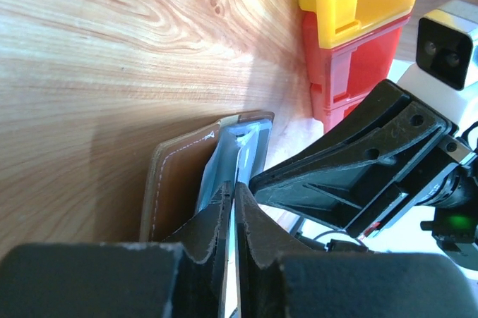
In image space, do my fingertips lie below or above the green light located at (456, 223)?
above
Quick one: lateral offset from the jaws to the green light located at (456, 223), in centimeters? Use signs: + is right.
19.9
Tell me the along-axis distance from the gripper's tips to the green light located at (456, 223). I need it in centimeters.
4.0
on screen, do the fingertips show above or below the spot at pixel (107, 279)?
above
